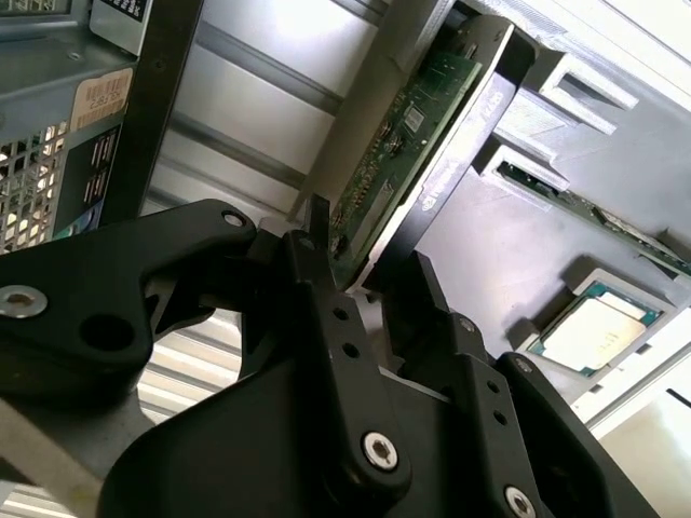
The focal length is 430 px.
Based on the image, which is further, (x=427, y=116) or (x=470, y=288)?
(x=470, y=288)

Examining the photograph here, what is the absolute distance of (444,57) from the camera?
128 millimetres

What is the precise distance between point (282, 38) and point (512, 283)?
0.163 m

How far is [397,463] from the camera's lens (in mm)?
62

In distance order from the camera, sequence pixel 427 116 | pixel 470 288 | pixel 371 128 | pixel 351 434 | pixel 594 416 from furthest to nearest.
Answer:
pixel 594 416 → pixel 470 288 → pixel 371 128 → pixel 427 116 → pixel 351 434

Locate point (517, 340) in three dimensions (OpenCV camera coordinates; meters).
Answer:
(0.097, 0.046, 0.239)

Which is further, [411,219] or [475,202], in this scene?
[475,202]

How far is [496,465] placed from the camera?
0.070 m

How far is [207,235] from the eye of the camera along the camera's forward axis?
0.096 metres

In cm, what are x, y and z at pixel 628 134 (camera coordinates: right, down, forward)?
(12.5, -5.4, 18.5)

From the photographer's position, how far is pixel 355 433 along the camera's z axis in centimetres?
6.2

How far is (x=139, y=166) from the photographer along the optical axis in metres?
0.179

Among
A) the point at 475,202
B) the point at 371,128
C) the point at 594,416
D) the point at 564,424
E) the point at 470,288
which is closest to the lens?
the point at 564,424

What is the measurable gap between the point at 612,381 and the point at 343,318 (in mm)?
262

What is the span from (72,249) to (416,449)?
6.9 cm

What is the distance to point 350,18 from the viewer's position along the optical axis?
16.8 cm

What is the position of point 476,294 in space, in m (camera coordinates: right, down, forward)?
(0.071, 0.019, 0.230)

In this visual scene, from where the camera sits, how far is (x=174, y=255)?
0.084 m

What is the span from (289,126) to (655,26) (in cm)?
15.4

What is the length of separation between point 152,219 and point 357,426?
2.42 inches

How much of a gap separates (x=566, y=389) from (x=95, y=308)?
276mm

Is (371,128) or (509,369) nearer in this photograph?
(509,369)

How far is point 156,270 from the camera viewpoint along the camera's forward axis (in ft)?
0.260
